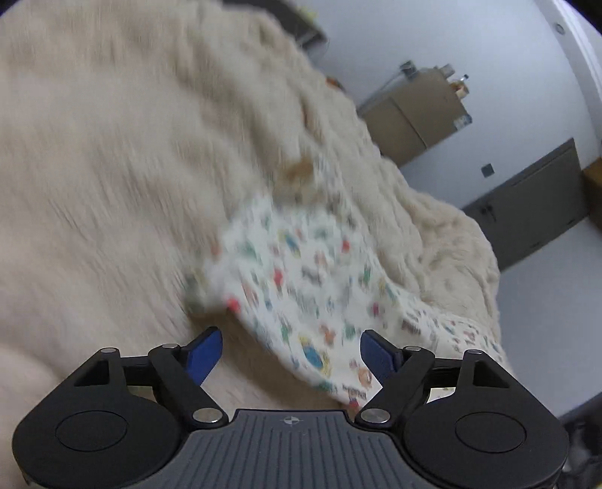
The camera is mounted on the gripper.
How much distance lies between the spot at 524,308 and the brown cabinet located at 418,109, point to point?
1.86m
Please tell me the depth of the brown cabinet located at 418,109 as seen from the camera.
1.25m
Relative to the camera, is the spot at 223,59 farther off than the spot at 524,308? True or false?
False
What's the camera depth reading for the spot at 482,151?
1.64m
Please compute the straight-line distance between the spot at 452,141 and the spot at 262,129.
1.99m
